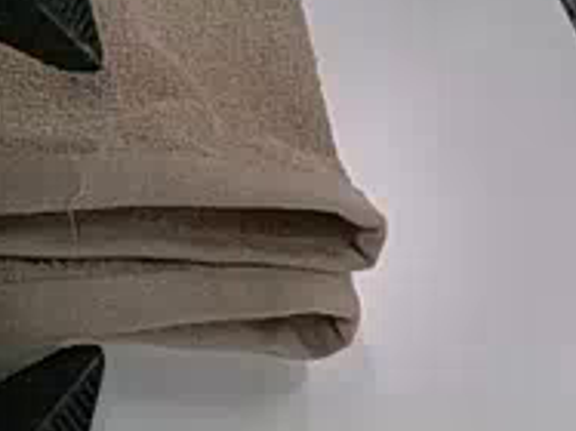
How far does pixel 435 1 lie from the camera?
1.475ft

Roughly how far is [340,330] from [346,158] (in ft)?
0.33

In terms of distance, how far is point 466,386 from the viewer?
258mm

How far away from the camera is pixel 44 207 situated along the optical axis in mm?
186

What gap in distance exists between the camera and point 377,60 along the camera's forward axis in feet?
1.18

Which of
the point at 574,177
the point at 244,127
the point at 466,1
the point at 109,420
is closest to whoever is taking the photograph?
the point at 109,420

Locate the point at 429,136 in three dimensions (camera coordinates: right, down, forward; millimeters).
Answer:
(75, -41, 346)

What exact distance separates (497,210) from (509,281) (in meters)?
0.05

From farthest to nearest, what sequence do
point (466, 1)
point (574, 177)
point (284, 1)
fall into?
point (466, 1) → point (574, 177) → point (284, 1)

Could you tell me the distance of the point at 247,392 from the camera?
205 millimetres

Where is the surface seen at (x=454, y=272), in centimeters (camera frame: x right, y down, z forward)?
(7.5, 2.6, 29.5)

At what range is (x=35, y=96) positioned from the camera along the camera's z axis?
202 millimetres

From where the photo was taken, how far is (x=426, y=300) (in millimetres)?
273

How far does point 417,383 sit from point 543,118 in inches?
10.68

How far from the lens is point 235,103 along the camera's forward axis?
0.24 metres

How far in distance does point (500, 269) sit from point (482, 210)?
0.115 ft

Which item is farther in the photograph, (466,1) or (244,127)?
(466,1)

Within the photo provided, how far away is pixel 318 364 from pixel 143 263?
6.9 cm

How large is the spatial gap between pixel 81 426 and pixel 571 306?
0.26m

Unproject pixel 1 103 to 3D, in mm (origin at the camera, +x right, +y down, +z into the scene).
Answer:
(-79, -31, 196)

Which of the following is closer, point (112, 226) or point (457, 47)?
point (112, 226)

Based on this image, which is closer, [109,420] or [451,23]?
[109,420]

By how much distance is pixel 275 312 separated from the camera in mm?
204
